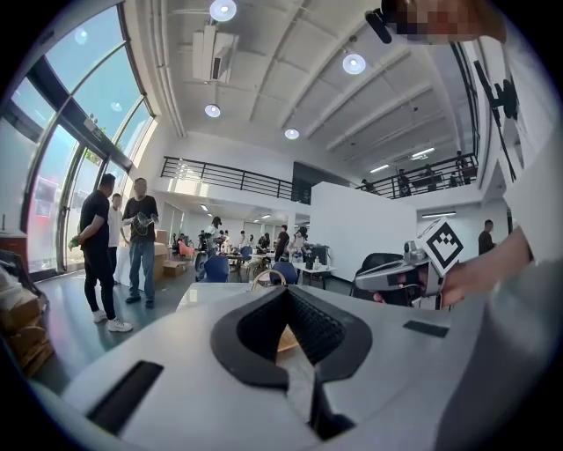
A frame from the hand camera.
(1) Checking: how far is the spot at [171, 155] from the spot at [369, 245]?
1) 718 centimetres
2) 443 centimetres
Solution: 1
(2) the camera and the spot at [185, 275] less than 140 centimetres apart?
1) No
2) Yes
Solution: 1
(3) From where this photo was taken, how far away is the spot at [193, 144]?
1) 276 centimetres
2) 406 centimetres
Solution: 2
(4) What's the distance to the spot at [398, 149] from the camera position?
1) 947 centimetres
2) 267 centimetres
3) 502 centimetres
Solution: 3
